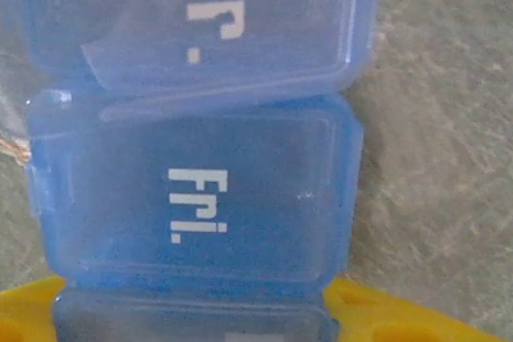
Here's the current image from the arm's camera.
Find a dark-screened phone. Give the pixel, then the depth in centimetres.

not in this picture

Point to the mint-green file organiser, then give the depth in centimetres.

not in the image

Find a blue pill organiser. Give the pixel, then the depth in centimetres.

column 195, row 192, 6.4 cm

